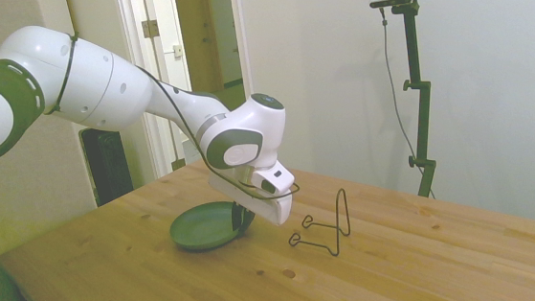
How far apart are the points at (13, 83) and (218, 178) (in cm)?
50.6
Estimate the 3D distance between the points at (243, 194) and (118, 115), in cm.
37.3
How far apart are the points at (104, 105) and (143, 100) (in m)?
0.054
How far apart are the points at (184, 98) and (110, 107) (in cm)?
22.0
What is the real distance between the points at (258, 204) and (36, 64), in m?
0.499
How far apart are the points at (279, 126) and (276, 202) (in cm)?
16.2
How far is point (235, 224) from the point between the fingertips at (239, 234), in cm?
3.4
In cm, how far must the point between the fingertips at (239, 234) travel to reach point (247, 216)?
7.4
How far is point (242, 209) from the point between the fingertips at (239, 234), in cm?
7.8
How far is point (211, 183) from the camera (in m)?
0.849
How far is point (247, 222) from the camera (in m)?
0.832
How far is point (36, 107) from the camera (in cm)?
41.4
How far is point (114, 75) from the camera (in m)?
0.493
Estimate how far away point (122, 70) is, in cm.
50.6
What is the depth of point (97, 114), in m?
0.491
